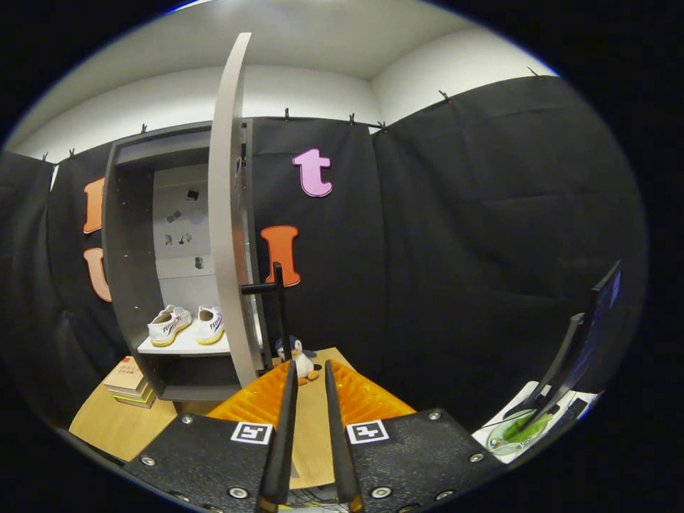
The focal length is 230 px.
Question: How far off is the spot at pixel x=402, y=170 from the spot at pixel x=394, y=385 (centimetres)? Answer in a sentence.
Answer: The vector from the spot at pixel x=394, y=385 to the spot at pixel x=402, y=170 has a length of 131.4 cm.

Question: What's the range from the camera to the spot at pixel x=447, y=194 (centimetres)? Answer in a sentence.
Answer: In this image, the depth of the spot at pixel x=447, y=194 is roughly 84.8 cm.

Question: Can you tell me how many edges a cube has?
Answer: 12 edges

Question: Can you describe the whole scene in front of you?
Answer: A tall grey cabinet stands with its door open, holding a pair of white shoes on a shelf, in a space lined with black curtains. Colourful letter shapes hang on the curtains, and a stack of books and a plush penguin rest on wooden surfaces nearby. My gripper is at the bottom of the view, and a monitor stands on a white surface to the right.

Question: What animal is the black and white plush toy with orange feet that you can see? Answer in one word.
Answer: Penguin

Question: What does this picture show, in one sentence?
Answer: It shows my gripper facing an open grey cabinet with a pair of white shoes inside, surrounded by black curtains decorated with letter shapes.

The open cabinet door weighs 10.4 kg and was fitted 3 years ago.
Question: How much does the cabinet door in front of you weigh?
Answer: 10.4 kg

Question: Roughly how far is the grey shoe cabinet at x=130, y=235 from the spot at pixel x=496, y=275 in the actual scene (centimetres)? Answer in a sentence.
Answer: Going straight from the grey shoe cabinet at x=130, y=235 to the spot at pixel x=496, y=275 covers 114.2 cm.

